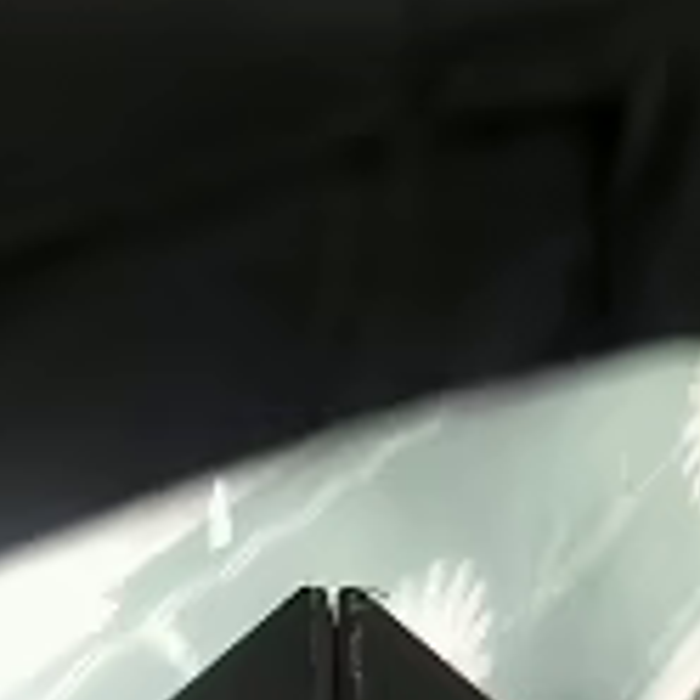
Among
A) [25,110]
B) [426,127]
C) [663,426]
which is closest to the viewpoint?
[25,110]

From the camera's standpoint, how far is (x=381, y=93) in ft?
1.338

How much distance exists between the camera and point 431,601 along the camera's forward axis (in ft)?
1.601

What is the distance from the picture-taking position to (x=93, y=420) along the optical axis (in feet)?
1.100

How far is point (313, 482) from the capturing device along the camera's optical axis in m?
0.415

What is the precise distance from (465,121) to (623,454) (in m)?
0.216

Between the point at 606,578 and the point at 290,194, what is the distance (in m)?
0.306

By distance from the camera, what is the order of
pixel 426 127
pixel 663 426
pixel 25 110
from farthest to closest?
pixel 663 426 → pixel 426 127 → pixel 25 110

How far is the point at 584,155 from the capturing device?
1.706 feet

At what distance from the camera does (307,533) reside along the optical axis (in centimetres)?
41.7

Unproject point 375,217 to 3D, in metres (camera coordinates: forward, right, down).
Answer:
(0.417, 0.008, -0.040)

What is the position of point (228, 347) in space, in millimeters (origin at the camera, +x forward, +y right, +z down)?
(372, -33, -1)

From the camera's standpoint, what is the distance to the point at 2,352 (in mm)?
308

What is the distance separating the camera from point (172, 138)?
340 millimetres

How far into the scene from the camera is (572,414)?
0.554 m

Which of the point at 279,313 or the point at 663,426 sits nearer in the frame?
the point at 279,313

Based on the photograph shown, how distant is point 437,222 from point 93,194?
0.152 metres

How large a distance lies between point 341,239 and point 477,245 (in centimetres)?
7.8

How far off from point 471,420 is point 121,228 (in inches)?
7.57

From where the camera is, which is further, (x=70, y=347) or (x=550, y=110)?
(x=550, y=110)

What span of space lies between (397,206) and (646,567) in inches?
11.84

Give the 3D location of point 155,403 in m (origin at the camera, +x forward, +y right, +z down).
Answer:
(0.352, -0.051, 0.014)
